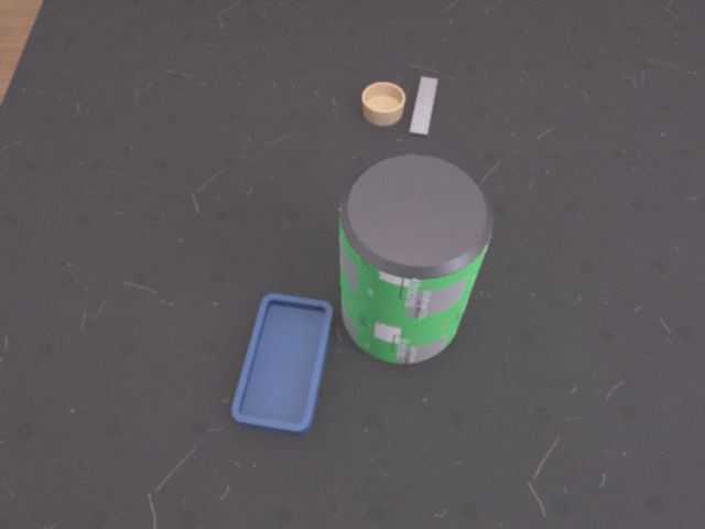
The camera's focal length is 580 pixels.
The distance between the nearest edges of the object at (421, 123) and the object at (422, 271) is 12 cm.
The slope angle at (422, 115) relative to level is 0 deg.
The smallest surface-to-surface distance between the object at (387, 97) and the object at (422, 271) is 12 cm.
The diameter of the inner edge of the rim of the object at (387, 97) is 3 cm.
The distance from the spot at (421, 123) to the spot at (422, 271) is 22 cm.
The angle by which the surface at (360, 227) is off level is 0 deg.
